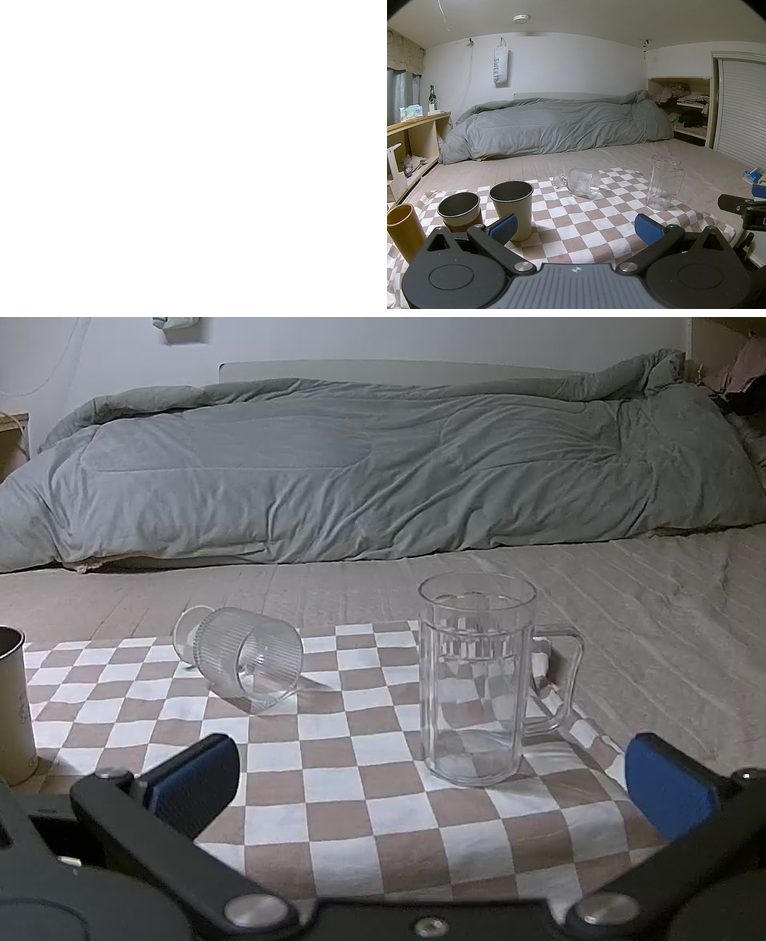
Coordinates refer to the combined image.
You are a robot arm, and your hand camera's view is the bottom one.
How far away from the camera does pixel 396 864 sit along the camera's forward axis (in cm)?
33.7

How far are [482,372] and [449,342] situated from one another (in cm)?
12.3

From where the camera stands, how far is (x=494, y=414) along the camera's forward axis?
4.485 ft

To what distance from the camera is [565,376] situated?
1496 millimetres

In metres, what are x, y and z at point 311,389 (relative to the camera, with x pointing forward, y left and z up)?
(1.411, 0.186, 0.591)

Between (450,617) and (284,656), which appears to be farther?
(284,656)

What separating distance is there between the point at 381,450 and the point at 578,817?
1057 mm

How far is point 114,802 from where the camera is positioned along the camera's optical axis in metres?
0.081

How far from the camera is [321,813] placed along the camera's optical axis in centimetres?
37.3

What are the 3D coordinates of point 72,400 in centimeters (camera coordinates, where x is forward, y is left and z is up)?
(137.4, 85.2, 59.1)

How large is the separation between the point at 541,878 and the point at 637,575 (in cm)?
82.1

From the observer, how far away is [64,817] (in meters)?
0.081

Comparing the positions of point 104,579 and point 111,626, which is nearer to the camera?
point 111,626

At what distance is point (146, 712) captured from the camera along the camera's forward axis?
0.488m

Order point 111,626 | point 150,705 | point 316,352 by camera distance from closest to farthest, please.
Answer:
point 150,705
point 111,626
point 316,352

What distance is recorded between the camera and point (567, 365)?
1.525 metres

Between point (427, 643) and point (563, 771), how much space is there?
0.444ft

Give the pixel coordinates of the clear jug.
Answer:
(479, 675)
